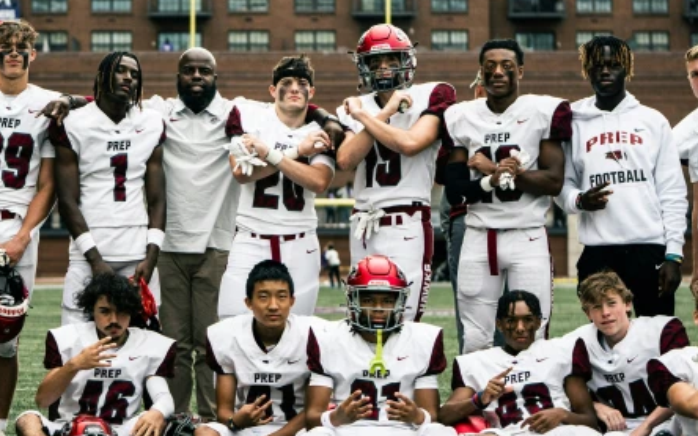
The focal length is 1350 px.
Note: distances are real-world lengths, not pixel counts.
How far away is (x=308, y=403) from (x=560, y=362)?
4.66ft

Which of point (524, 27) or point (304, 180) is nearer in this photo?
point (304, 180)

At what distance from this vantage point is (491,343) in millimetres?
8252

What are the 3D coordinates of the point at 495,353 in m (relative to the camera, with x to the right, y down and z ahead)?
(0.82, 0.76, 7.67)

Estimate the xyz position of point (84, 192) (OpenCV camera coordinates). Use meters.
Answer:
(-1.63, -0.15, 8.22)

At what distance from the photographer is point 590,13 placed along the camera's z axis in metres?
58.9

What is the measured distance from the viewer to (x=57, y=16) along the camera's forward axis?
56.4 meters

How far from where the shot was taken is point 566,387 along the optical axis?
294 inches

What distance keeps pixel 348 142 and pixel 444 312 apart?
15539 mm

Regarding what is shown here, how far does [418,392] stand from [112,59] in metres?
2.84

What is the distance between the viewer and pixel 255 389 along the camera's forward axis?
7430mm

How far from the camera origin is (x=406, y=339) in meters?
7.37

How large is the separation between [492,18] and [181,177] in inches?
2000

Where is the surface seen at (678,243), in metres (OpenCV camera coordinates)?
(1.91, 0.14, 7.98)

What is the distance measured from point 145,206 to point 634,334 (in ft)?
10.1

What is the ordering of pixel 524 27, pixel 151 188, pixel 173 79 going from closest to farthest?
pixel 151 188 → pixel 173 79 → pixel 524 27

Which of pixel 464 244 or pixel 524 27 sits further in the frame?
pixel 524 27

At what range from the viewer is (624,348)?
747 cm

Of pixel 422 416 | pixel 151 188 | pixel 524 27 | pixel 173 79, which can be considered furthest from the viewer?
pixel 524 27

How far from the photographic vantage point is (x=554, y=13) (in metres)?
57.6

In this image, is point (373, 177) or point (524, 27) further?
point (524, 27)

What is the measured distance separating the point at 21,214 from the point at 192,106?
1.30 metres

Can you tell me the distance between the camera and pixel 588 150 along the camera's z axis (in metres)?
8.16
